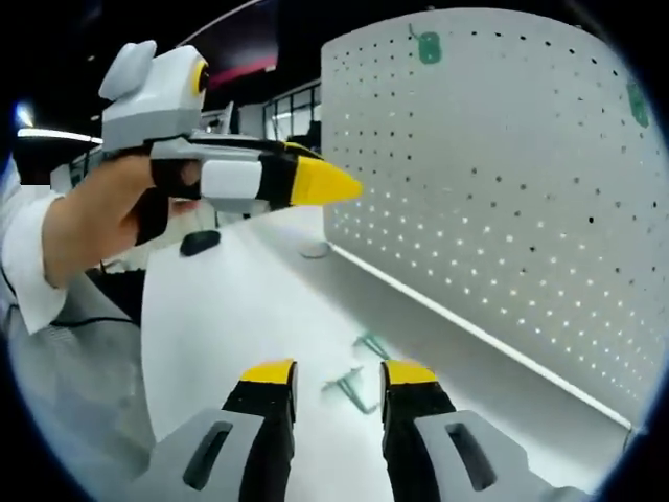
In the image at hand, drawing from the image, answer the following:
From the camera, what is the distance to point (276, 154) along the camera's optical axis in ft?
0.369

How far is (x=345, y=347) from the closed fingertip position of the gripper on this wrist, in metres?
0.102

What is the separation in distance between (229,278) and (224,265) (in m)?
0.050

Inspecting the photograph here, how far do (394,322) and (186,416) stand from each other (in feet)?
0.832

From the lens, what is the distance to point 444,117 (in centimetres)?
17.0

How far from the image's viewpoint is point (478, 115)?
143mm

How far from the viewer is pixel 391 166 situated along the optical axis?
0.247 m

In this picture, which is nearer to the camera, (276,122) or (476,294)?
(476,294)

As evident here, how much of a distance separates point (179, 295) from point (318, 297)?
0.226 metres

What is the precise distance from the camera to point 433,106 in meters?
0.173

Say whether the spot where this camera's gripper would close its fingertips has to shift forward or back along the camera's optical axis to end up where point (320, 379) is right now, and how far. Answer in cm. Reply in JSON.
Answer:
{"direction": "forward", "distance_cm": 6.0}

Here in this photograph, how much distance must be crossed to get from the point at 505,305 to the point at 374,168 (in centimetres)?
22.9

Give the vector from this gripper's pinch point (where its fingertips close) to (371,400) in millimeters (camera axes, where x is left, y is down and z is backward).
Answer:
(-18, 72, -40)

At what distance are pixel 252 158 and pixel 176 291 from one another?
0.308 meters

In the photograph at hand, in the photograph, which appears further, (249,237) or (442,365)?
(249,237)

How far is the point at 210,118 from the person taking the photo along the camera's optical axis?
3.753m

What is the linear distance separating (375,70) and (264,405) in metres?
0.324

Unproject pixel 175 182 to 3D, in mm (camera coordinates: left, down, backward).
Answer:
(93, -43, -95)

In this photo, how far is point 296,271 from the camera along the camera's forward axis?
0.346 metres

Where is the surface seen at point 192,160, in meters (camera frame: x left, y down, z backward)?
(0.079, -0.053, -0.092)

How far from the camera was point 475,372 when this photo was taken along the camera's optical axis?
0.587 feet

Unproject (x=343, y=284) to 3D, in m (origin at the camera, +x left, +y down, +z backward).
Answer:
(-0.007, 0.038, -0.315)

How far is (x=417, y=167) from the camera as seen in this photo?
0.220 meters

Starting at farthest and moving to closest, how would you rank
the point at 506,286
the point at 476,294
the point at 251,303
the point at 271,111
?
the point at 271,111, the point at 251,303, the point at 476,294, the point at 506,286

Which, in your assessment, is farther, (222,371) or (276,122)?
(276,122)

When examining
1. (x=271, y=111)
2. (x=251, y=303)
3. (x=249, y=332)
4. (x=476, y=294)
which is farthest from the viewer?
(x=271, y=111)

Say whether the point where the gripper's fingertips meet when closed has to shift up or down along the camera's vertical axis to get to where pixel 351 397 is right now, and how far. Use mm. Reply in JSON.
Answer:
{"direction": "down", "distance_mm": 70}
